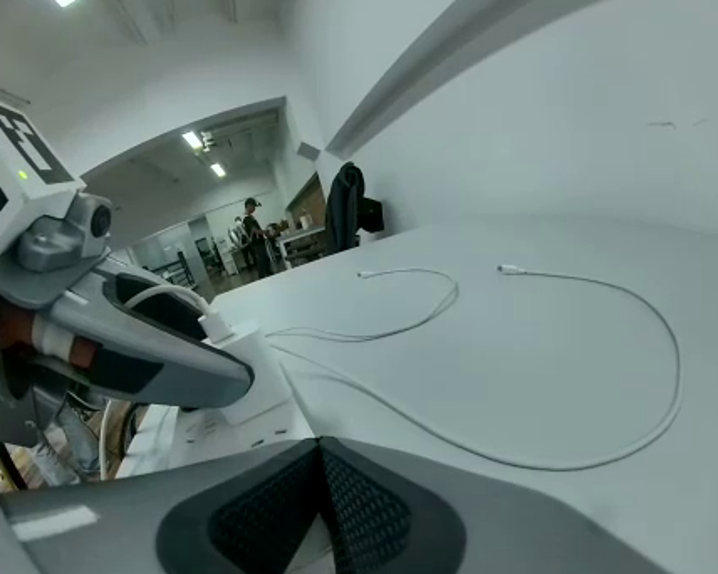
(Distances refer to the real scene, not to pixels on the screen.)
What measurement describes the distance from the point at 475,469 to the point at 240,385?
0.14m

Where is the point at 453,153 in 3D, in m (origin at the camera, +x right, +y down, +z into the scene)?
(0.468, -0.653, 1.162)

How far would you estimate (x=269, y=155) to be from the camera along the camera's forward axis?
4.43 m

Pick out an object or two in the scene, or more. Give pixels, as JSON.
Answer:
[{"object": "loose white cable", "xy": [678, 381]}, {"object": "thin white cord", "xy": [534, 464]}]

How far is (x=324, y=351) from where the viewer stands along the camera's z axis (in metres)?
0.27

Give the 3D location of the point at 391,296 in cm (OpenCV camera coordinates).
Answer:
(4.9, 1.3, 37.5)

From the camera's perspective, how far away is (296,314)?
39.3 centimetres

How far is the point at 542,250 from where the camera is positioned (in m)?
0.41

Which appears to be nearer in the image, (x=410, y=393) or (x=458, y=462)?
(x=458, y=462)

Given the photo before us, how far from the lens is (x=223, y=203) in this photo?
4.43 meters

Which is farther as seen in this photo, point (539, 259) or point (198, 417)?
point (539, 259)

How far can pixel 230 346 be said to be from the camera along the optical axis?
12.5cm

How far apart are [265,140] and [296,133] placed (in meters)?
2.24

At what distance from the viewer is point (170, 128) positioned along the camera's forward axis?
200.3 centimetres

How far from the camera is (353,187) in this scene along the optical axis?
1.72 meters

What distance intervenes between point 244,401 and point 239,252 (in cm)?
475.4

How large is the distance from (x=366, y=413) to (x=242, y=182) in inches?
208.27

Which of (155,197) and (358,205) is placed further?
(155,197)
